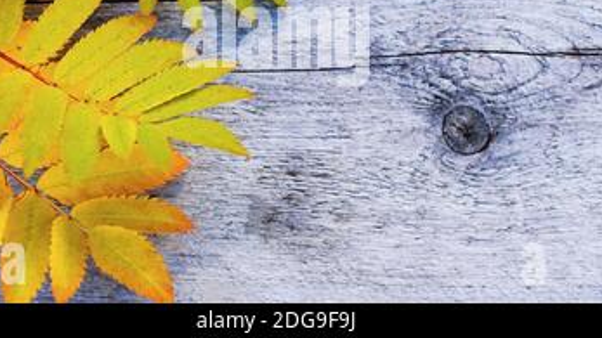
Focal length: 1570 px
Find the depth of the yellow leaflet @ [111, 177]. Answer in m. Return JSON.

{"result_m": 0.536}

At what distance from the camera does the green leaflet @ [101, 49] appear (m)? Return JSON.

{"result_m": 0.532}

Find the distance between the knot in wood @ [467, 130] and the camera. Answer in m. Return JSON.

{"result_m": 0.569}

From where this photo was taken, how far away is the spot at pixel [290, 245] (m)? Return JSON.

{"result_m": 0.573}

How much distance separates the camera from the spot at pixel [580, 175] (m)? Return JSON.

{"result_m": 0.571}

